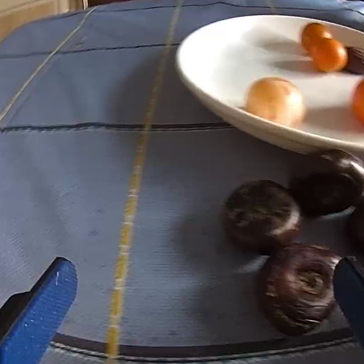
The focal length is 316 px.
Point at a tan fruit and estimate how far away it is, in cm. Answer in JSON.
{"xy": [276, 100], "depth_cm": 20.2}
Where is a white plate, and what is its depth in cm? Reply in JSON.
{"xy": [219, 62], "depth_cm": 29.2}
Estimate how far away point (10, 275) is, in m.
0.153
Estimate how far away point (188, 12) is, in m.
0.449
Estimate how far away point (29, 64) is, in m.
0.345
